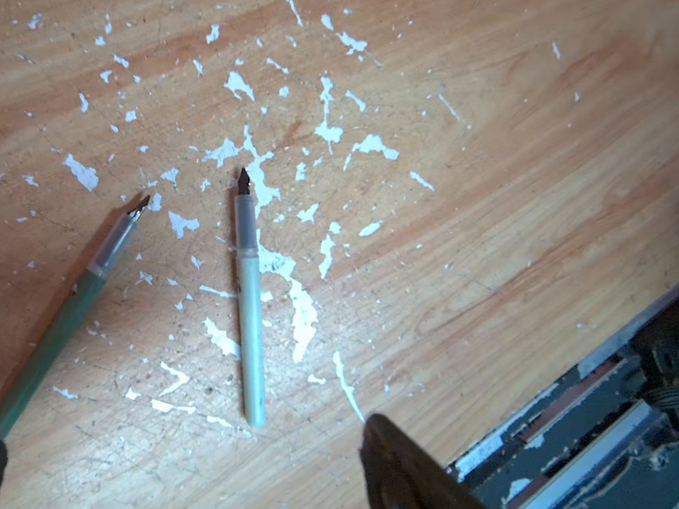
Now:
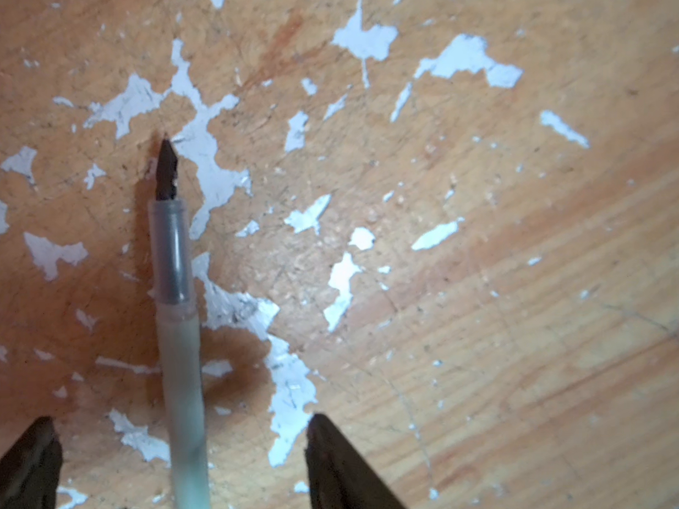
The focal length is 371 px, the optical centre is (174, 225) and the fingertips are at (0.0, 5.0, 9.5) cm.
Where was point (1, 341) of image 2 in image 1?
[150, 272]
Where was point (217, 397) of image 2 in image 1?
[264, 315]
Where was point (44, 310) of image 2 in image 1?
[175, 255]
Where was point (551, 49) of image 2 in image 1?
[410, 144]
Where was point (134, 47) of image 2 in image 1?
[227, 127]
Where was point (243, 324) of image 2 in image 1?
[277, 271]
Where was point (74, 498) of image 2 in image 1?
[181, 379]
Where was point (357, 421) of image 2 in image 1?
[340, 335]
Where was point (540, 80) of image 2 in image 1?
[407, 157]
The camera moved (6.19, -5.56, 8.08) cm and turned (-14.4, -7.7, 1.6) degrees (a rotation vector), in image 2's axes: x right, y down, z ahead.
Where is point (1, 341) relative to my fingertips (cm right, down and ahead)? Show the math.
Same point in image 1: (150, 272)
Lens distortion: small
With the camera's turn undone = (150, 272) rotated by (14.4, 7.7, -1.6) degrees = (200, 178)
Disparity in x = 200 − 1 = 199 px
Pixels from centre = 200 − 174 = 26 px
Depth = (focal length × move right − pixels from centre × move ahead) ÷ disparity = (371 × 6.19 − 26 × 8.08) ÷ 199 = (2296.49 − 210.08) ÷ 199 = 2086.41 ÷ 199 = 10.5 cm
Right of the camera ≈ -4.9 cm
Down from the camera ≈ 3.1 cm
Offset = (right, down, depth) − fingertips = (-4.9, 3.1, 10.5) − (0.0, 5.0, 9.5) = (-4.9, -1.9, 1.0) cm
If I closed now, would that point be between the fingertips? no
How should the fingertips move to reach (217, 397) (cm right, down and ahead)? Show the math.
Same point in image 1: (264, 315)
Lens distortion: small
With the camera's turn undone = (264, 315) rotated by (14.4, 7.7, -1.6) degrees = (317, 218)
Disparity in y = 218 − 397 = -179 px
Pixels from centre = 218 − 225 = -7 px
Depth = (focal length × move down − pixels from centre × move ahead) ÷ disparity = (371 × (-5.56) − (-7) × 8.08) ÷ (-179) = (-2062.76 − (-56.56)) ÷ (-179) = -2006.2 ÷ (-179) = 11.2 cm
Right of the camera ≈ 1.3 cm
Down from the camera ≈ 4.9 cm
Offset = (right, down, depth) − fingertips = (1.3, 4.9, 11.2) − (0.0, 5.0, 9.5) = (1.3, -0.1, 1.7) cm
If I closed now, would that point be between the fingertips? no
